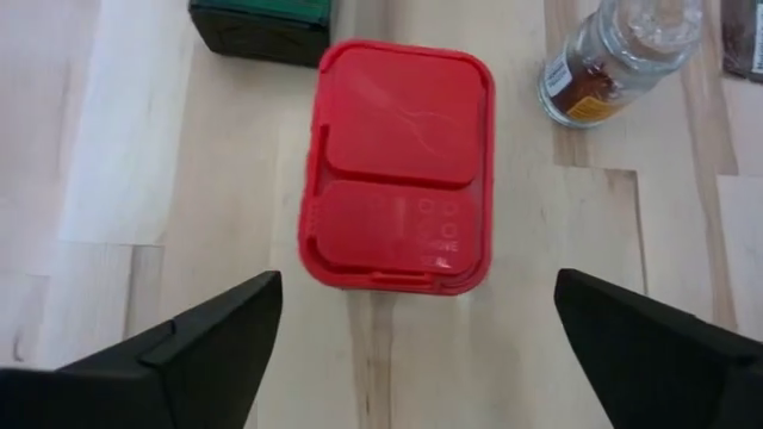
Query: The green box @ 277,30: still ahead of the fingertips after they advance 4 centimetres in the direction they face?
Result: Yes.
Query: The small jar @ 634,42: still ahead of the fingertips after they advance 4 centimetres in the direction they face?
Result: Yes.
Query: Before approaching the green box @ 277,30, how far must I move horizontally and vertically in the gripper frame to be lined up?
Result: 5.6 centimetres left, then 7.4 centimetres up.
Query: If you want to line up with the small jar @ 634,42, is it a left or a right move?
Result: Right.
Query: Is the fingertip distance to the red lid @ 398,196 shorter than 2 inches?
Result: Yes.
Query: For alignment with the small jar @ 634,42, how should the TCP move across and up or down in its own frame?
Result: 8.2 centimetres right, then 6.8 centimetres up.
